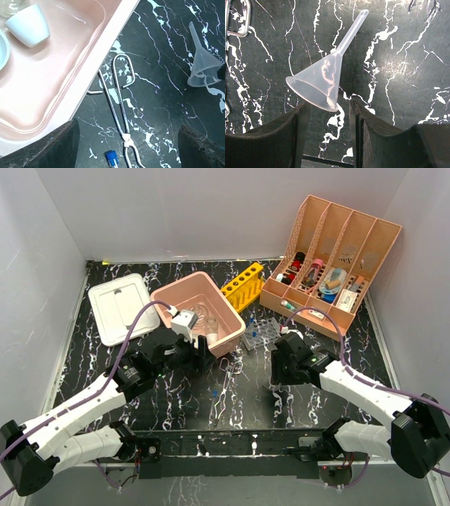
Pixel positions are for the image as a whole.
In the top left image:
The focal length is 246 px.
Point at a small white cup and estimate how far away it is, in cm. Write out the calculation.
Pixel: (29, 24)
Edge pixels: (15, 36), (44, 17)
Apparent span = √((44 - 15)² + (36 - 17)²) = 35 px
Real span ≈ 4.0 cm
Distance from the camera = focal length × real span / apparent span = 246 × 4.0 / 35 = 28.1 cm
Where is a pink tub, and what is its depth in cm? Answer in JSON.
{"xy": [121, 13], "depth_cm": 19.7}
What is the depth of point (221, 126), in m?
0.387
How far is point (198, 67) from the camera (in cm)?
38.9
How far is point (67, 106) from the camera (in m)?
0.172
